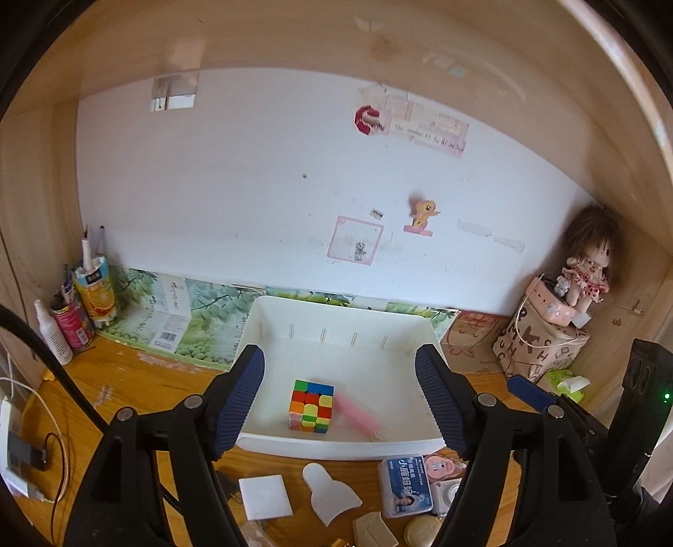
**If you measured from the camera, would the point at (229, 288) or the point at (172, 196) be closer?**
The point at (172, 196).

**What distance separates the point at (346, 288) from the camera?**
About 43.6 cm.

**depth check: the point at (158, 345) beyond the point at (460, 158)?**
Yes.

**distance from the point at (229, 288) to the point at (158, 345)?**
About 17.8 cm.

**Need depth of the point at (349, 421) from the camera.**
About 34.6 cm.

